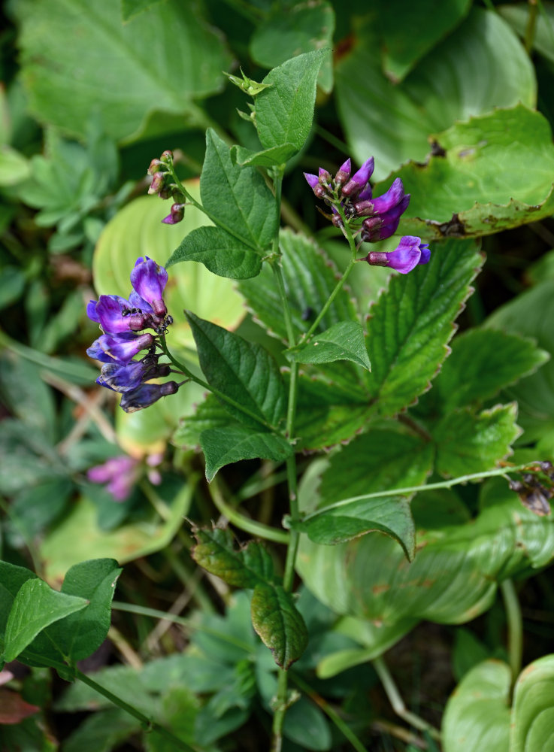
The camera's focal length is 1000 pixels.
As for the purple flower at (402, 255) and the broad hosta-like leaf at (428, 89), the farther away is the broad hosta-like leaf.
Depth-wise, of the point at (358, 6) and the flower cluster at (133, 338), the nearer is the flower cluster at (133, 338).
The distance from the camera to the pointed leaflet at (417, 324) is thirty-seven centimetres.
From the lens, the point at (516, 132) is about forty centimetres away.
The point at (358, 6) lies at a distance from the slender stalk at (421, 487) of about twenty-six centimetres.
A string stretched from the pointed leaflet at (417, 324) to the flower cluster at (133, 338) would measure twelve centimetres.
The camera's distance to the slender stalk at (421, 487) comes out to thirty-three centimetres.
